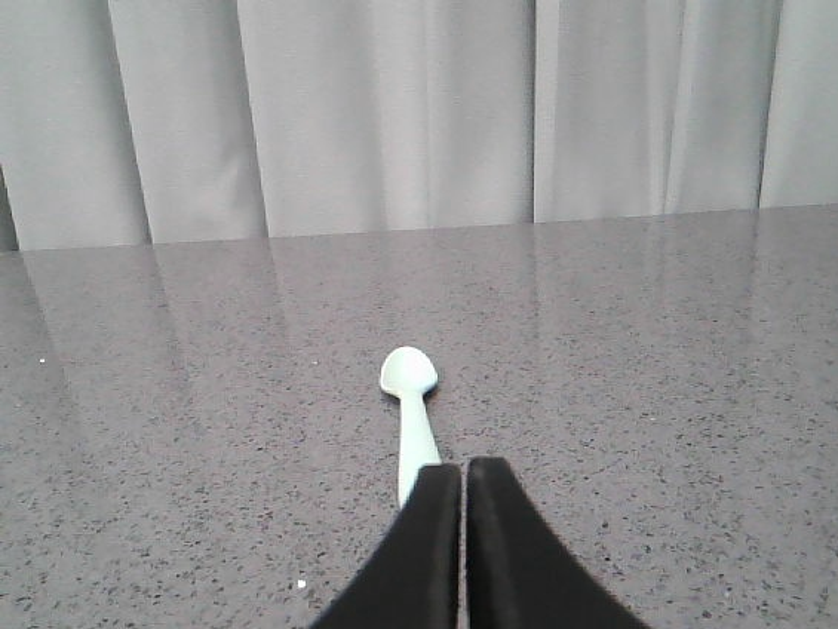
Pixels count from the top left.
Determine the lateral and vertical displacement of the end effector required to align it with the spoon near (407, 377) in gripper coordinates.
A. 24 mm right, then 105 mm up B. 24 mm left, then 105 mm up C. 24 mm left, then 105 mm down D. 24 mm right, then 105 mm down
C
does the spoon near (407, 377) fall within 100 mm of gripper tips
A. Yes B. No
B
